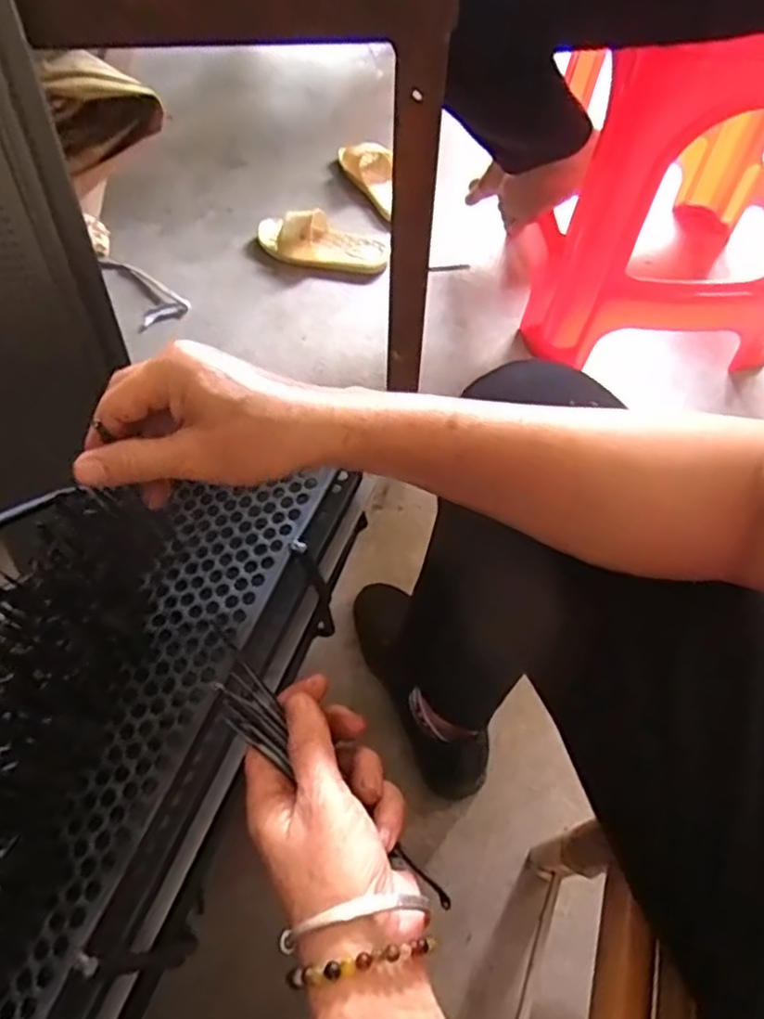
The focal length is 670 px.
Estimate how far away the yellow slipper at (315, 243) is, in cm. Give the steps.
Opposite edges: (258, 226), (389, 256)
True size parallel to the image plane ≈ 23.0 cm
Apparent size = √((389 − 258)² + (256 − 226)²) = 134 px
Depth = focal length × true size / apparent size = 670 × 23.0 / 134 = 115.0 cm
